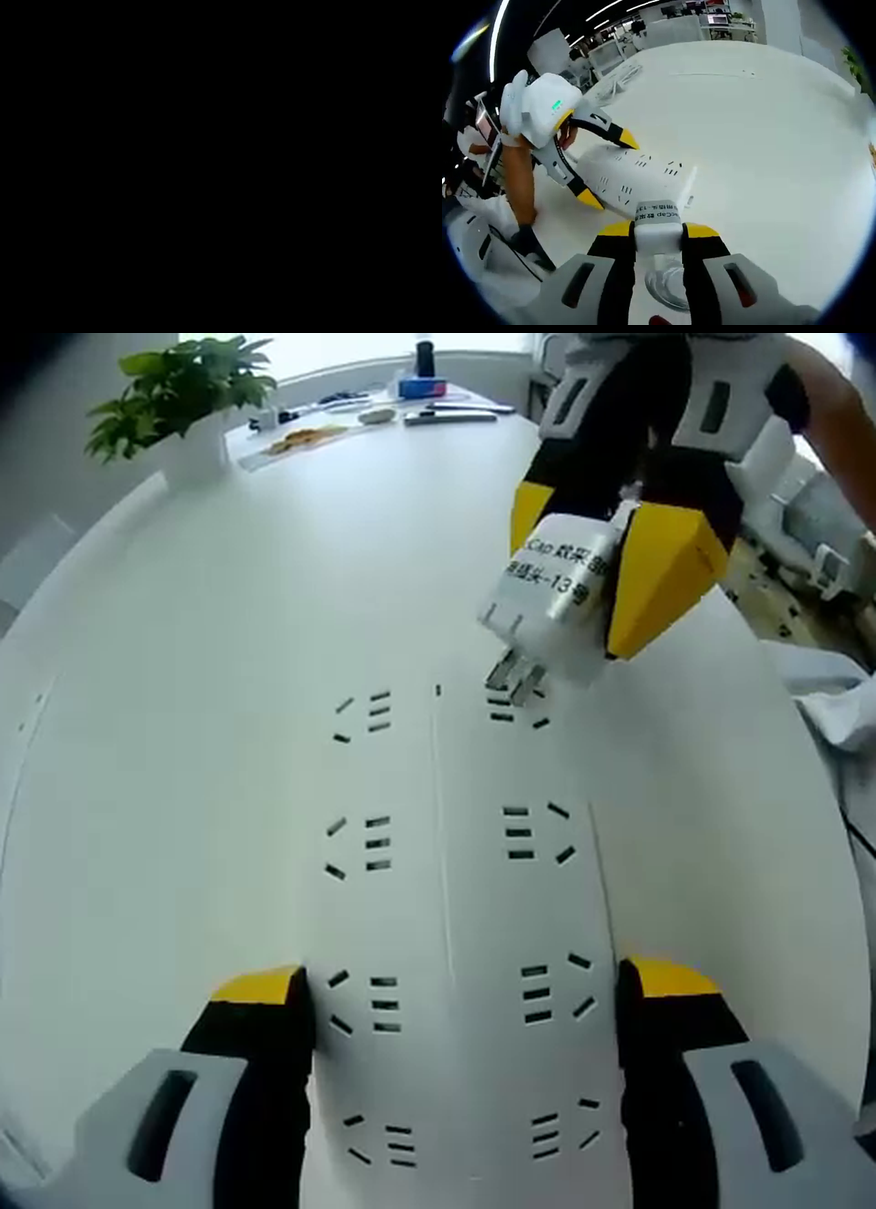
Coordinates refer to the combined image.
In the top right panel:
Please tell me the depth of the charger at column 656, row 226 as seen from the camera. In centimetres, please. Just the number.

9.0

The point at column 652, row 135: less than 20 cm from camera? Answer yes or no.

No

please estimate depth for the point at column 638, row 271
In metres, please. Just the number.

0.137

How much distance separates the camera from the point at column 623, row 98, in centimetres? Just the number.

38.9

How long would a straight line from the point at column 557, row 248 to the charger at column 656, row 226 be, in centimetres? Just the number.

24.5

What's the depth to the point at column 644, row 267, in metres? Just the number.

0.139

